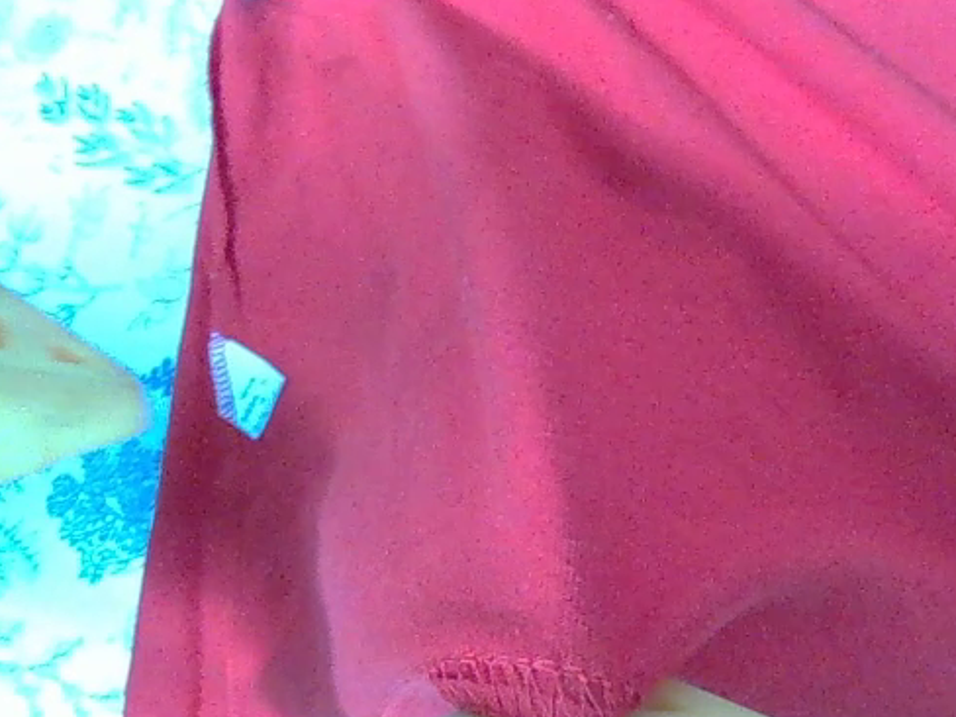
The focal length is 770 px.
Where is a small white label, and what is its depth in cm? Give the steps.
Position in the image: (245, 384)
Edge pixels: (221, 417), (252, 354)
Size in pixels = √((252 − 221)² + (417 − 354)²) = 70 px
Real size ≈ 2.6 cm
Distance from the camera = focal length × real size ÷ size in pixels = 770 × 2.6 ÷ 70 = 28.6 cm
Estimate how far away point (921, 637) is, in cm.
20.7
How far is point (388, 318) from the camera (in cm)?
25.7
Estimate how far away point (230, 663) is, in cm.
25.3
